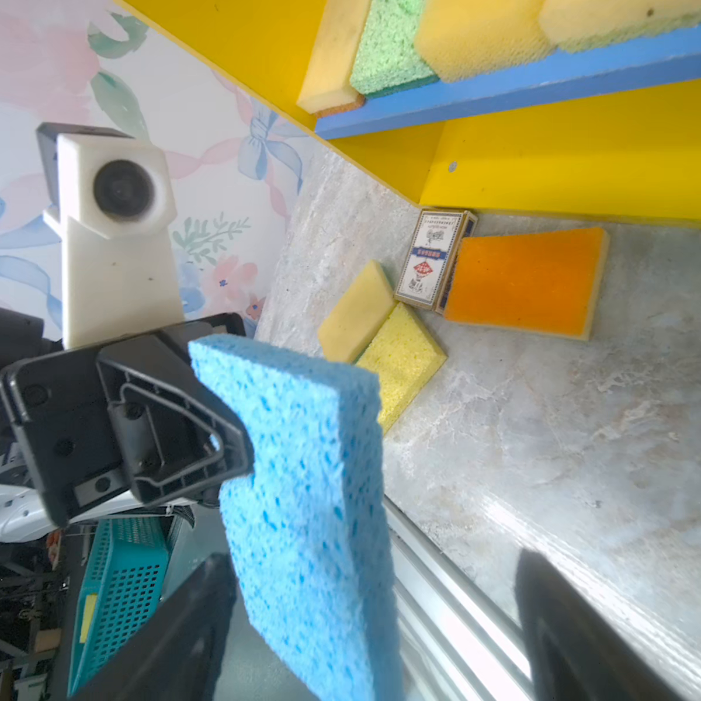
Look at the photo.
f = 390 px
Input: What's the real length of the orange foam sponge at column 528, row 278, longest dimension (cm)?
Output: 11.5
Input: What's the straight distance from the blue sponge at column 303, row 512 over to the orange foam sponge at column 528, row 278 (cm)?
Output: 24.6
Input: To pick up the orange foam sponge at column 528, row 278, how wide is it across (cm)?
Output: 6.9
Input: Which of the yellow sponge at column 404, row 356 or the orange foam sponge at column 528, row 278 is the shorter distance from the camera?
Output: orange foam sponge
